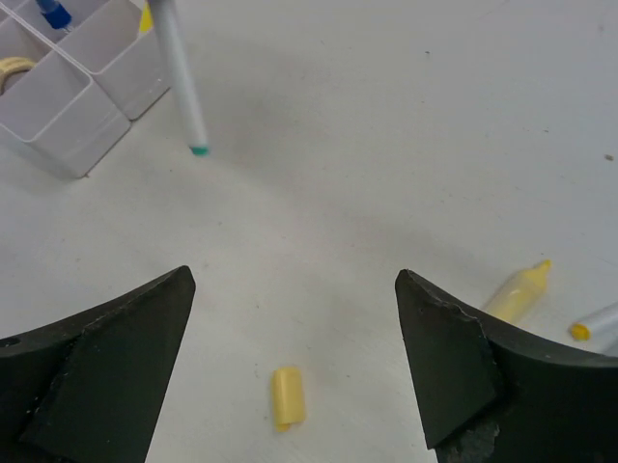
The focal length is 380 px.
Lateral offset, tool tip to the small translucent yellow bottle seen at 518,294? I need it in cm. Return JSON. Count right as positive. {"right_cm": 16.5}
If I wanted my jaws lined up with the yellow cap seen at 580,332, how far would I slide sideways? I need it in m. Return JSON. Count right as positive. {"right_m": 0.204}
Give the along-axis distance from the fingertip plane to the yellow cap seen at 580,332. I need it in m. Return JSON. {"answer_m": 0.039}
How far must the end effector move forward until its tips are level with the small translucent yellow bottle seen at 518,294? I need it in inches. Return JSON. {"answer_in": 2.6}
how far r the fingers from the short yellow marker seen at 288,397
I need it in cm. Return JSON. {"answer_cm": 16.7}
